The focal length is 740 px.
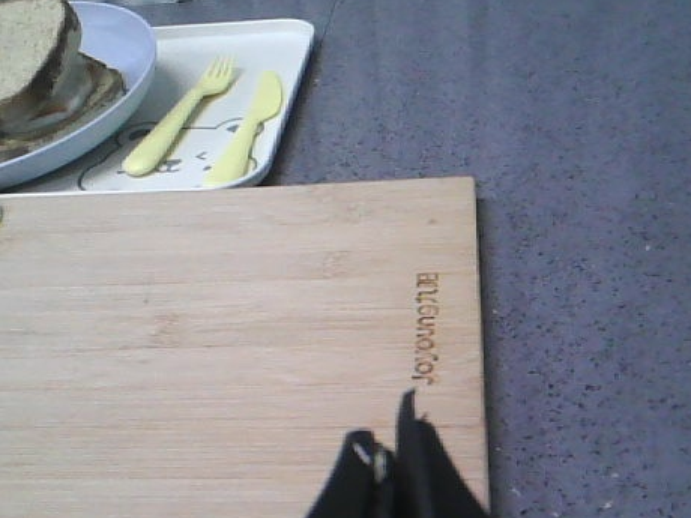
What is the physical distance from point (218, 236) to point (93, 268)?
6.4 cm

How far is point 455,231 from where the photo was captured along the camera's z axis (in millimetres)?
371

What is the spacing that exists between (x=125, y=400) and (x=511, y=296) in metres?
0.181

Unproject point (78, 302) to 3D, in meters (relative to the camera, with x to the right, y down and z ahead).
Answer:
(-0.128, 0.021, 0.364)

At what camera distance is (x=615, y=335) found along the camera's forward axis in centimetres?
32.5

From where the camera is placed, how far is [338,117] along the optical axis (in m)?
0.524

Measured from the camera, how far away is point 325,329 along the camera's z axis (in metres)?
0.326

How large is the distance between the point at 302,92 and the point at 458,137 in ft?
0.466

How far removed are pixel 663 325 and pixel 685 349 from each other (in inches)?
0.65

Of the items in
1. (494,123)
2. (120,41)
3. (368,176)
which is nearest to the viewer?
(368,176)

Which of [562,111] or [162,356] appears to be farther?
[562,111]

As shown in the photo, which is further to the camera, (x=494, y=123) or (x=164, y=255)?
(x=494, y=123)

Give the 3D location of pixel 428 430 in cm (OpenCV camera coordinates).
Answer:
(1.3, 2.6, 11.2)

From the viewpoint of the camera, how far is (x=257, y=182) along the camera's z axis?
0.451 metres

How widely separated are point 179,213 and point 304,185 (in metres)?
0.082

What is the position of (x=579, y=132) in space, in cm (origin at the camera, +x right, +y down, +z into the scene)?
(14.8, -8.0, 46.8)

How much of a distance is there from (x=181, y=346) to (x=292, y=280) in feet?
0.200

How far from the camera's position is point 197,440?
0.287m

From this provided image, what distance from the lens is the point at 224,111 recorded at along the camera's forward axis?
54.1 cm

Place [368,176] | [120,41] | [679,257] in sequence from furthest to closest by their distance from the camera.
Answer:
[120,41]
[368,176]
[679,257]

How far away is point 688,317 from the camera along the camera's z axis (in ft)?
1.078

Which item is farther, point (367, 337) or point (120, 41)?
point (120, 41)

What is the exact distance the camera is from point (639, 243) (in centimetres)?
37.3
